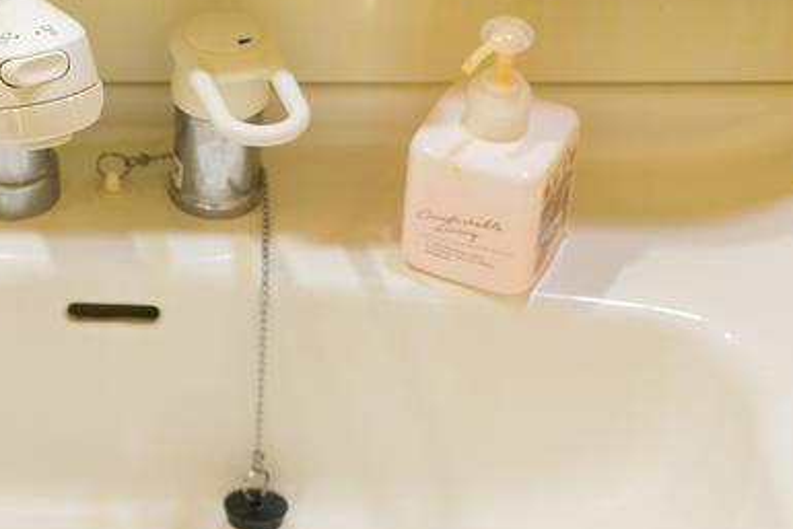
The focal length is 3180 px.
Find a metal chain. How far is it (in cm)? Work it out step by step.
Position in the image: (262, 371)
Edge pixels: (258, 488), (266, 175)
Size in the image = sqrt((266 - 258)^2 + (488 - 175)^2) = 313 px
Actual size ≈ 15.8 cm
Distance = focal length * actual size / size in the image = 3180 * 15.8 / 313 = 160.5 cm
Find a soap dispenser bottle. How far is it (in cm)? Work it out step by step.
Position in the image: (489, 173)
Edge pixels: (472, 287), (513, 17)
Size in the image = sqrt((513 - 472)^2 + (287 - 17)^2) = 273 px
Actual size ≈ 13.0 cm
Distance = focal length * actual size / size in the image = 3180 * 13.0 / 273 = 151.4 cm
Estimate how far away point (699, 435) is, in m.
1.526
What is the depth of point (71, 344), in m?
1.585
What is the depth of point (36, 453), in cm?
162.0
